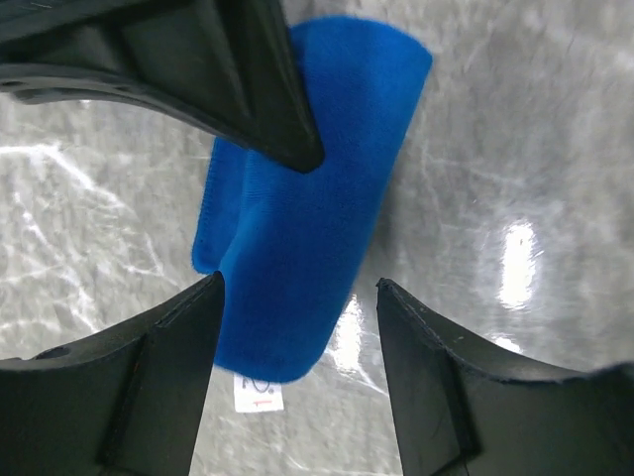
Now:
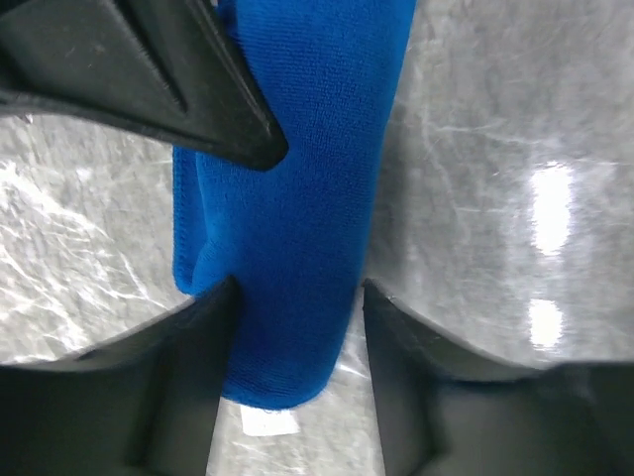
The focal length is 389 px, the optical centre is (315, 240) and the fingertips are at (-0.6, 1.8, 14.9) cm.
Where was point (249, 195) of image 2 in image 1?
[289, 189]
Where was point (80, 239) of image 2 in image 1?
[109, 215]
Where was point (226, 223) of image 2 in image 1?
[266, 209]
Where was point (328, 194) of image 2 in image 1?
[354, 197]
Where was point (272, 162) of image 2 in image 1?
[310, 167]
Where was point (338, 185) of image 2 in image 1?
[362, 191]
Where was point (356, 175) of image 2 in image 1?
[376, 185]
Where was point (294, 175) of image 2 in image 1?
[329, 178]
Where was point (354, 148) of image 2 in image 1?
[377, 165]
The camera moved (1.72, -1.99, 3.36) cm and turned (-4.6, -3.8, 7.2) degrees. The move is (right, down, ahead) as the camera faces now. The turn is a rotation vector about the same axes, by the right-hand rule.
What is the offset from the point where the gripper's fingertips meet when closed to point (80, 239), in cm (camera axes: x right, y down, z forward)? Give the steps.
Match in image 1: (109, 215)
Lens distortion: small
Without the rotation = (109, 215) rotated by (4.6, 3.8, -7.2) degrees = (136, 209)
Parallax in x = 136 − 80 = 56 px
Pixels from centre = 136 − 315 = -179 px
Depth = (focal length × move right − pixels from centre × move ahead) ÷ parallax = (389 × 1.72 − (-179) × 3.36) ÷ 56 = (669.08 − (-601.44)) ÷ 56 = 1270.52 ÷ 56 = 22.7 cm
Right of the camera ≈ -13.9 cm
Down from the camera ≈ -0.1 cm
From the fingertips = (right, down, depth) − fingertips = (-13.9, -0.1, 22.7) − (-0.6, 1.8, 14.9) = (-13.3, -1.9, 7.8) cm
Between the fingers? no
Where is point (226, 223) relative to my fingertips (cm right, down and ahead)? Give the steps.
Match in image 1: (266, 209)
Lens distortion: small
Without the rotation = (266, 209) rotated by (4.6, 3.8, -7.2) degrees = (286, 182)
Parallax in x = 286 − 226 = 60 px
Pixels from centre = 286 − 315 = -29 px
Depth = (focal length × move right − pixels from centre × move ahead) ÷ parallax = (389 × 1.72 − (-29) × 3.36) ÷ 60 = (669.08 − (-97.44)) ÷ 60 = 766.52 ÷ 60 = 12.8 cm
Right of the camera = (x − centre x) × depth ÷ focal length = (226 − 315) × 12.8 ÷ 389 = -2.9 cm
Down from the camera = (y − centre y) × depth ÷ focal length = (223 − 240) × 12.8 ÷ 389 = -0.6 cm
From the fingertips = (right, down, depth) − fingertips = (-2.9, -0.6, 12.8) − (-0.6, 1.8, 14.9) = (-2.3, -2.4, -2.1) cm
Between the fingers? no
